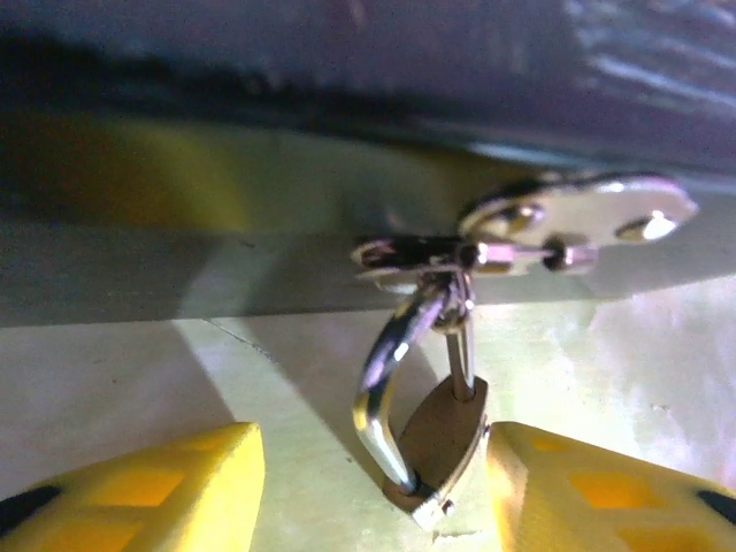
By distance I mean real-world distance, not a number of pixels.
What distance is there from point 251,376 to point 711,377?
0.548ft

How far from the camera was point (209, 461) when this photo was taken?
7.1 centimetres

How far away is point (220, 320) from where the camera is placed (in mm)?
99

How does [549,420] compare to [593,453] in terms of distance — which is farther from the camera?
[549,420]

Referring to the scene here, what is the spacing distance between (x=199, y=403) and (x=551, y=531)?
0.069m

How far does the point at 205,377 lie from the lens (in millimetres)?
95

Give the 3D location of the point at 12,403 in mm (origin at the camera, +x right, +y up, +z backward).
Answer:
(-64, -23, -81)

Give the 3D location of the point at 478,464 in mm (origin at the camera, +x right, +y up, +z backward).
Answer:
(29, -49, -117)

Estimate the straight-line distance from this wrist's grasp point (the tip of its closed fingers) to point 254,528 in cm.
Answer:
3.3

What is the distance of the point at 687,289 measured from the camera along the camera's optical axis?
171mm

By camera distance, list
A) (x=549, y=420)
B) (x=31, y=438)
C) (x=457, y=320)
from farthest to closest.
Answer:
1. (x=549, y=420)
2. (x=31, y=438)
3. (x=457, y=320)

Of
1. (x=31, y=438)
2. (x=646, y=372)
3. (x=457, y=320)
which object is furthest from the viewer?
(x=646, y=372)

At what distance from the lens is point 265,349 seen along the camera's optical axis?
0.333 ft

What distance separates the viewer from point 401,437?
0.090 meters

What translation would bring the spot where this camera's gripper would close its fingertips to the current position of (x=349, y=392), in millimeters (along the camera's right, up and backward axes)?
(-6, 2, -12)

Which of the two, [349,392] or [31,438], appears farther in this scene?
[349,392]

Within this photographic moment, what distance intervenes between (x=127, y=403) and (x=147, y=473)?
23 mm

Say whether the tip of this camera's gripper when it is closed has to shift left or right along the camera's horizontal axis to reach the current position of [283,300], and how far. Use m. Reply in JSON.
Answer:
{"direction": "left", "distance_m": 0.017}

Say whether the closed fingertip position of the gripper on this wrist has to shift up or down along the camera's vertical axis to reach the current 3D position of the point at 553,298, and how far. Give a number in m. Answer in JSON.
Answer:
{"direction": "up", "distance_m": 0.023}

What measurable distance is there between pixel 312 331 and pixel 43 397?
0.054 metres

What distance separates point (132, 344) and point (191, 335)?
0.011 meters

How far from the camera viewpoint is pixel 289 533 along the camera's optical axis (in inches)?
3.74

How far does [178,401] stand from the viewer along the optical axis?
92mm

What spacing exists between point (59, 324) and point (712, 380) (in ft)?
0.671

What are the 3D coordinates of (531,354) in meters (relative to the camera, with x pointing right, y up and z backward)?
(0.048, -0.023, -0.133)

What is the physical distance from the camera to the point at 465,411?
89mm

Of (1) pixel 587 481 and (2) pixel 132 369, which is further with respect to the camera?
(2) pixel 132 369
